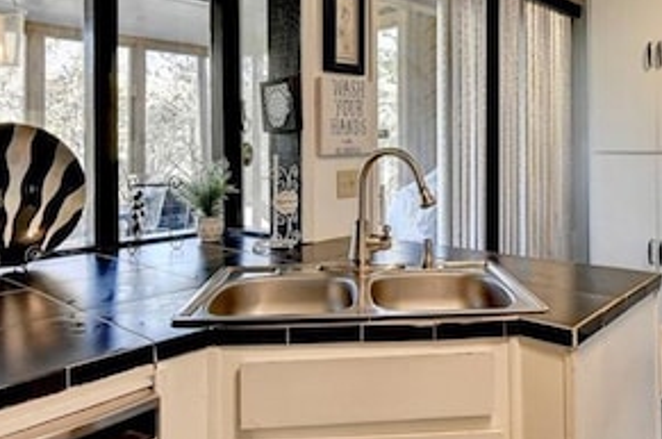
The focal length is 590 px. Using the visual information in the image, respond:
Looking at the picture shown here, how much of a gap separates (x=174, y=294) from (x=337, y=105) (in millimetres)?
953

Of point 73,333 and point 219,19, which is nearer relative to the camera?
point 73,333

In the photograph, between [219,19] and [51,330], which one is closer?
[51,330]

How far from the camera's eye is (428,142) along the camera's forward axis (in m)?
2.80

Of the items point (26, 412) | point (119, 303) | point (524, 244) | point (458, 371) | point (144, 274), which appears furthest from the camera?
point (524, 244)

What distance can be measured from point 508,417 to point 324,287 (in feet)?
1.96

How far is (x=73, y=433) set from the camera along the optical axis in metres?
1.09

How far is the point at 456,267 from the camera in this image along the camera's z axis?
1.71 meters

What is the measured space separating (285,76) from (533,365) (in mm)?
1348

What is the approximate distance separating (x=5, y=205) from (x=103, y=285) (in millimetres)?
423

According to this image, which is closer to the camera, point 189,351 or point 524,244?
point 189,351

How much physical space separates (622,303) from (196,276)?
43.5 inches

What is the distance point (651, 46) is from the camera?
2808 mm

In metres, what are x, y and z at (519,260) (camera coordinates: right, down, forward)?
(0.59, 0.12, 1.79)

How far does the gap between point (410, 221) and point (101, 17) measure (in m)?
1.49

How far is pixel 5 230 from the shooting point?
1.82 meters

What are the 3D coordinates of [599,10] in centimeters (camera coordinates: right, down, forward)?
(150, -117, 298)

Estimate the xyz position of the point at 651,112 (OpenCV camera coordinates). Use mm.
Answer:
(1702, -564, 2856)

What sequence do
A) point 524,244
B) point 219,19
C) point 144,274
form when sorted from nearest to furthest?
1. point 144,274
2. point 219,19
3. point 524,244

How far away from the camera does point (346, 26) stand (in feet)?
7.12

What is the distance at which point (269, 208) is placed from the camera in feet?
7.49

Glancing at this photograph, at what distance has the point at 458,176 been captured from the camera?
265cm

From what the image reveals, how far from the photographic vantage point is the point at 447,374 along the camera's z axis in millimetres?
1248
